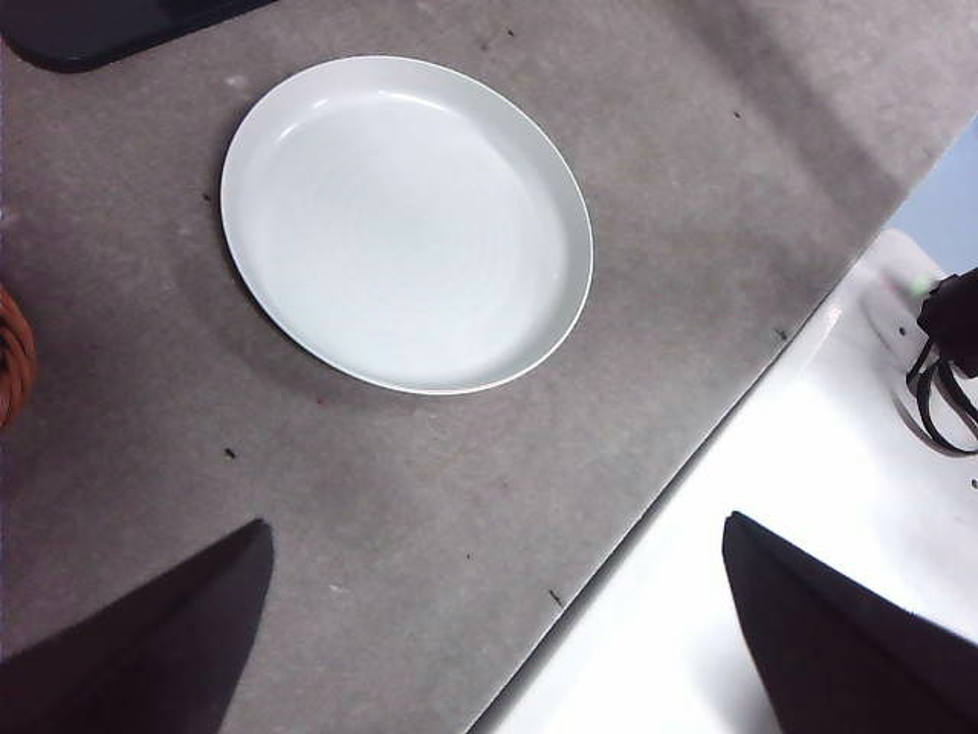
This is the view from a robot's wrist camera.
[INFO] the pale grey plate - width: 18.9 cm
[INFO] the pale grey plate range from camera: 35.8 cm
